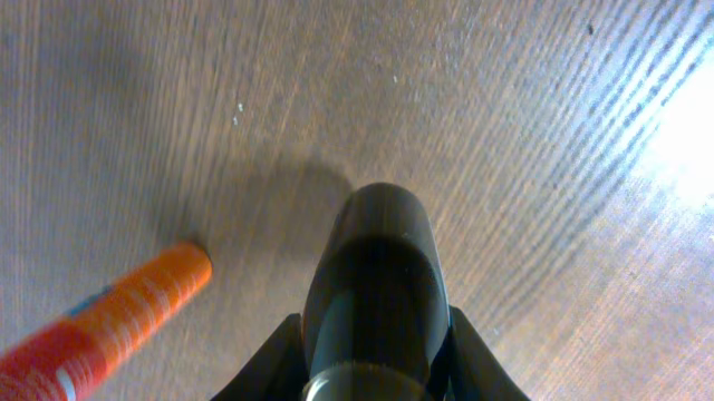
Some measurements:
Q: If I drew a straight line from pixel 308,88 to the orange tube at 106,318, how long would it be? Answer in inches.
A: ~4.8 inches
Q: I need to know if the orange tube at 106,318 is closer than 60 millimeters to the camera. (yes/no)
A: No
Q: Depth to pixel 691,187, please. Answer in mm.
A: ~151 millimeters
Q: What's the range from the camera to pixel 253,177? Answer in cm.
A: ~17.7 centimeters
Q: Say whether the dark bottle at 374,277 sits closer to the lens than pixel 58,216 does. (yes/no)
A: Yes
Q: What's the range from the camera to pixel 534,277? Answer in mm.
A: ~172 millimeters
